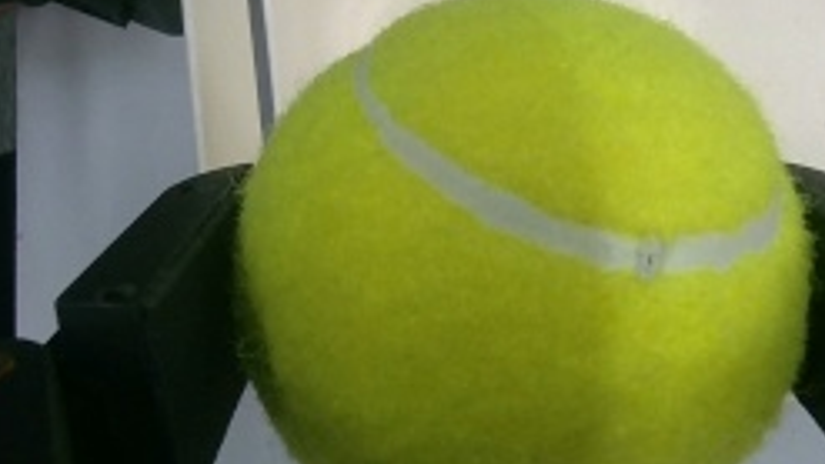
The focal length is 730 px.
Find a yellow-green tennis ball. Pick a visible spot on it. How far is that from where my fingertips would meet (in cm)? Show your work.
Where the fingertips would meet: pixel (510, 268), depth ≈ 11.2 cm
Yellow-green tennis ball: pixel (526, 238), depth ≈ 6.6 cm
Ahead = object depth - fingertip depth = 6.6 - 11.2 = -4.6 cm
Right of the fingertips ≈ -0.2 cm
Down from the fingertips ≈ -0.5 cm
Distance = √(ahead² + right² + down²) = √((-4.6)² + (-0.2)² + (-0.5)²) = 4.6 cm
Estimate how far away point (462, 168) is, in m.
0.069
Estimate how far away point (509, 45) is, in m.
0.076
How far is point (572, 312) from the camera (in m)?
0.066
